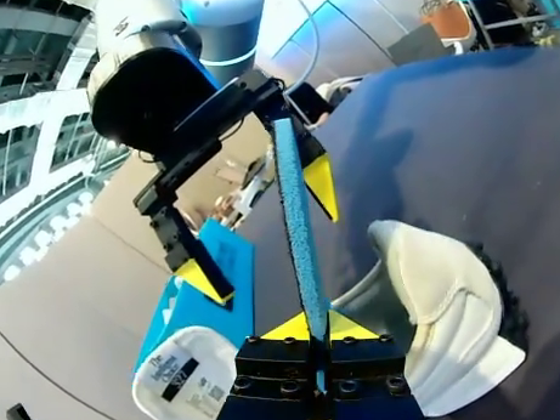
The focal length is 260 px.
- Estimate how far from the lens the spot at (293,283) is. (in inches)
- about 15.4 in
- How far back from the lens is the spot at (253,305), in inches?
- about 18.1 in
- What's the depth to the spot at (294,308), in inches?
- about 13.5 in
